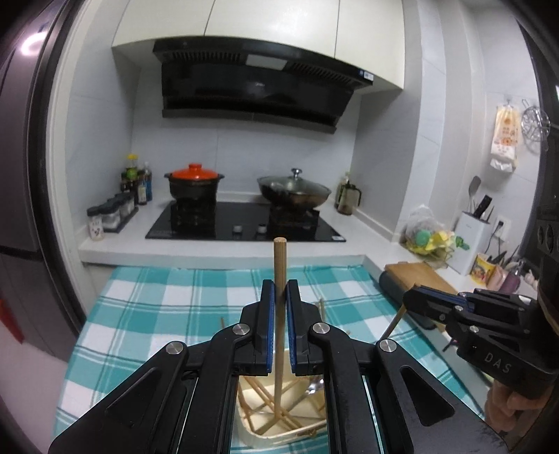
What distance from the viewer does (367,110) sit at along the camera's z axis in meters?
1.005

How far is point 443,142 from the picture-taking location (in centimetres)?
72.6

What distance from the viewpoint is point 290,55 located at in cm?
59.4

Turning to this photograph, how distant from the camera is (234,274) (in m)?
0.629

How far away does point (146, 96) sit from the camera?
0.796m

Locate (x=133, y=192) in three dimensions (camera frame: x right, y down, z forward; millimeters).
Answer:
(-684, -186, 849)

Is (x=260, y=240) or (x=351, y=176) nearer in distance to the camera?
(x=260, y=240)

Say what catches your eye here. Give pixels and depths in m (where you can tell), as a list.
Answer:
- light wooden chopstick [280, 279]
- tabletop [157, 314]: 0.430 m
- cream utensil bin [252, 430]

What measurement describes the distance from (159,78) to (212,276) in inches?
40.18

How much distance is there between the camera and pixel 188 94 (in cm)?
74.6

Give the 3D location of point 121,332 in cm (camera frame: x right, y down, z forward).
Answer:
(-34.9, 22.6, 35.0)

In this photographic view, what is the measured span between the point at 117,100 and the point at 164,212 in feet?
1.879

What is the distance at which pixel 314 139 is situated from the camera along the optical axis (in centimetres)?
110.9

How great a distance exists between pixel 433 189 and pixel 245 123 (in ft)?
3.250

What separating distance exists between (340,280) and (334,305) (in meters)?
0.128

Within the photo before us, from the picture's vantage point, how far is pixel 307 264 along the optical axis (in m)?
0.704

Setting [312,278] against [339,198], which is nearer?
[312,278]
